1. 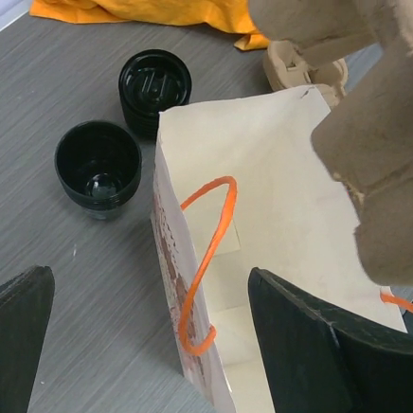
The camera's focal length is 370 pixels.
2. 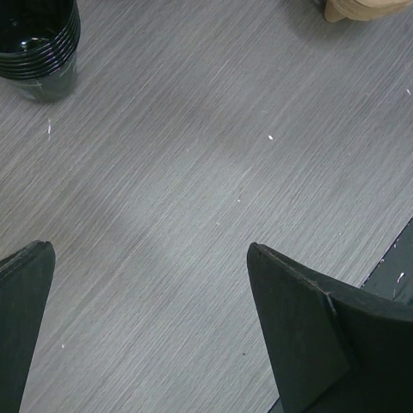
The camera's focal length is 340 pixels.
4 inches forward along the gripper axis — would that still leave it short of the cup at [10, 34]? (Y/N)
Y.
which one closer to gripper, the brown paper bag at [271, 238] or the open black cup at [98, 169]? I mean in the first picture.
The brown paper bag.
